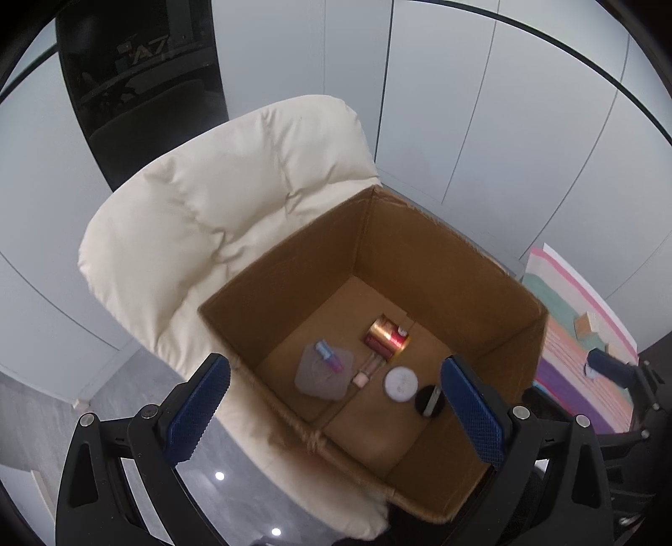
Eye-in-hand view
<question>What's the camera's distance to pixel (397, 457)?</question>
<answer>approx. 0.330 meters</answer>
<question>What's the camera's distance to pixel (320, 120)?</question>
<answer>approx. 0.366 meters</answer>
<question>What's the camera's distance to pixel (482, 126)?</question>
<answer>approx. 0.731 meters</answer>
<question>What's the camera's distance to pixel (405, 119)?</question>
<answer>approx. 0.961 meters</answer>
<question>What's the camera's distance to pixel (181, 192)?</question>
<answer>approx. 0.281 meters</answer>
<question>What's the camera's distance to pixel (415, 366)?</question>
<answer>approx. 0.410 meters</answer>
